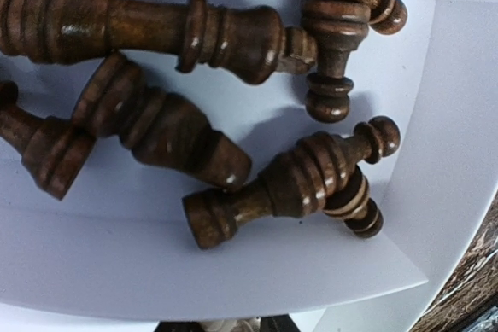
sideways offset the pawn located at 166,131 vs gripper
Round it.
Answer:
1 cm to the left
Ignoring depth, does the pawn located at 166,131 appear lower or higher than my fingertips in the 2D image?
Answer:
higher
